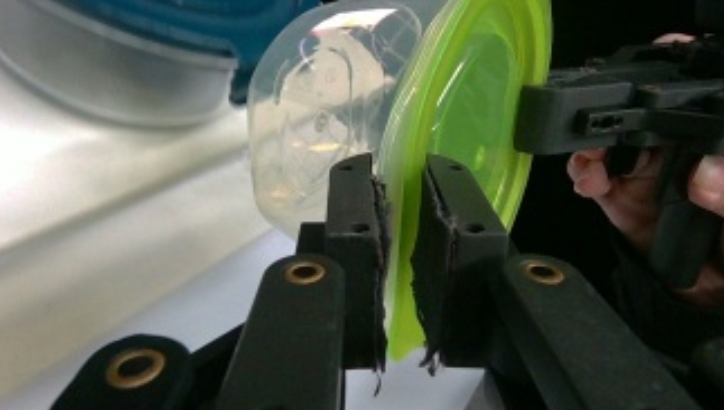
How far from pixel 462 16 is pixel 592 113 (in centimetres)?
8.1

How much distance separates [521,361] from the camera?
70 mm

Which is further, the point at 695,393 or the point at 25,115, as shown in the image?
the point at 25,115

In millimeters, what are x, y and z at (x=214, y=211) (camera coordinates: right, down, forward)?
(-133, 6, 433)

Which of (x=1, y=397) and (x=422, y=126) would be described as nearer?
(x=422, y=126)

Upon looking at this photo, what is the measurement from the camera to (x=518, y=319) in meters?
0.066

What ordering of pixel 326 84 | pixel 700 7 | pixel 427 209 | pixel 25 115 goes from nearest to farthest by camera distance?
pixel 427 209
pixel 326 84
pixel 700 7
pixel 25 115

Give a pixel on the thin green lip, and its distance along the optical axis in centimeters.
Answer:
(402,238), 10.8 centimeters

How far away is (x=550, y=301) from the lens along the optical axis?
0.066m

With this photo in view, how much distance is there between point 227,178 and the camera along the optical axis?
462 mm

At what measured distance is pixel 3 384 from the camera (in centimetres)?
28.4

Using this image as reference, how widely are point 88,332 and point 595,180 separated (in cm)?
32.1

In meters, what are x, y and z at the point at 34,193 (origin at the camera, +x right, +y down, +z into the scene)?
(-0.243, -0.008, 0.352)

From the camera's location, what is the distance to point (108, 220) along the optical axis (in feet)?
1.224

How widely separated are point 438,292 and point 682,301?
0.231 metres

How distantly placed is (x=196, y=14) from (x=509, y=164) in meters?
0.127

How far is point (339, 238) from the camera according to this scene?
0.077 meters

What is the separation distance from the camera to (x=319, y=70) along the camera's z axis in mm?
148
